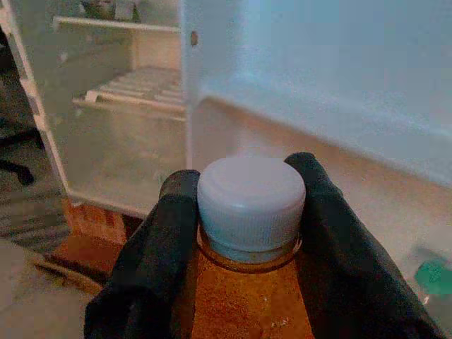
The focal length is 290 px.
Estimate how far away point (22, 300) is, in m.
0.796
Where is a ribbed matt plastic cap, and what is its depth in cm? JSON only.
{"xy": [251, 205], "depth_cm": 6.7}
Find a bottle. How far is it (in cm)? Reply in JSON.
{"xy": [249, 296], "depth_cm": 8.1}
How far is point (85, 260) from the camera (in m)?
0.810
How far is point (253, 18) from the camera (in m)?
0.306
